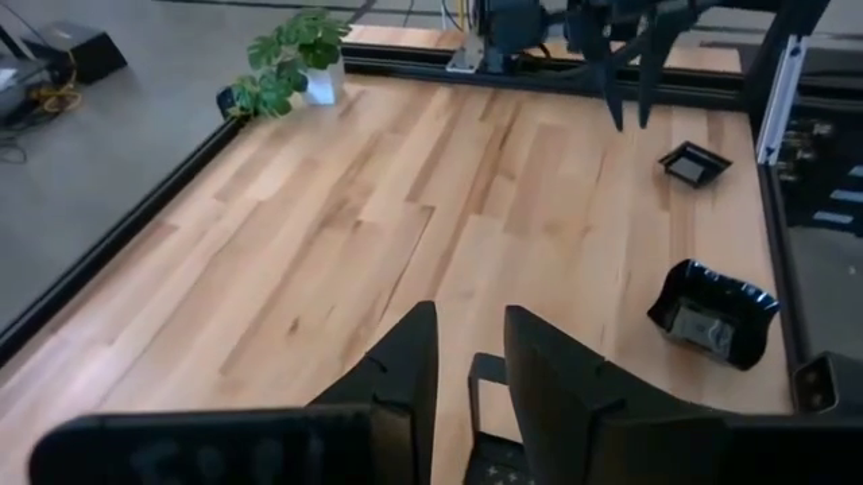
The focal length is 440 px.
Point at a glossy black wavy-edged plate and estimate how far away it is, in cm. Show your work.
Location: (711, 310)
Endpoints: (699, 347), (730, 277)
Span in the image = sqrt((730 - 699)**2 + (347 - 277)**2) = 77 px
Physical span ~ 7.1 cm
Distance from the camera = focal length * physical span / span in the image = 440 * 7.1 / 77 = 40.6 cm
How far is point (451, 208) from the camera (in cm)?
53.7
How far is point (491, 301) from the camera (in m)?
0.45
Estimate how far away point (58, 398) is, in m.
0.42
